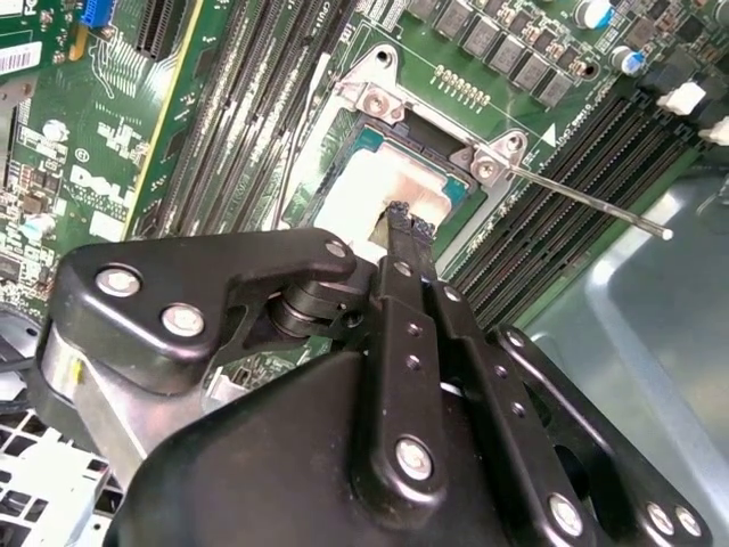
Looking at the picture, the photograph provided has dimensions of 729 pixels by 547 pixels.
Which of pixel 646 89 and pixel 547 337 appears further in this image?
pixel 547 337

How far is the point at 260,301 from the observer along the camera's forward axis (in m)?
0.10

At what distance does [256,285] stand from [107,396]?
3.5 cm

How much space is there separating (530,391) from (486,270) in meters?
0.09

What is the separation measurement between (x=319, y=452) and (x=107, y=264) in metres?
0.04

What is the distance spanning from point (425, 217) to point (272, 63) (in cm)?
7.7

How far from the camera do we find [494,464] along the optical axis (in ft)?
0.25

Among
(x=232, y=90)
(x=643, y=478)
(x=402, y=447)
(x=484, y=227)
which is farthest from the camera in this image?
(x=484, y=227)

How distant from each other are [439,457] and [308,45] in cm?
13.4

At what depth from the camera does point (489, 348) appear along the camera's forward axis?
0.10 m

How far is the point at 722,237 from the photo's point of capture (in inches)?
5.92

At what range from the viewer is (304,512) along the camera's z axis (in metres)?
0.06

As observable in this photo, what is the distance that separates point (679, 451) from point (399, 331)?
103 mm

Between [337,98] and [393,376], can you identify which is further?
[337,98]

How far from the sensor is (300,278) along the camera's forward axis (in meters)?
0.10

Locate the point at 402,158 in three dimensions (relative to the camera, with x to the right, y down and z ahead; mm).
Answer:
(14, -40, 162)

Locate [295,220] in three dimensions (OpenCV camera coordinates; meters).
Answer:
(-0.027, -0.020, 0.182)

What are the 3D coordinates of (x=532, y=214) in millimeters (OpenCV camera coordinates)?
(68, -23, 180)

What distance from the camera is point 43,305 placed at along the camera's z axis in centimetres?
21.6

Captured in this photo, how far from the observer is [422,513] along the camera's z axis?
5.8cm

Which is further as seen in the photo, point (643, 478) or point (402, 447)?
point (643, 478)

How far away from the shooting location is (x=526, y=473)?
6.9cm

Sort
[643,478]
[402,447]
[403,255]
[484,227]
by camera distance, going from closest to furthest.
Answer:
[402,447]
[643,478]
[403,255]
[484,227]
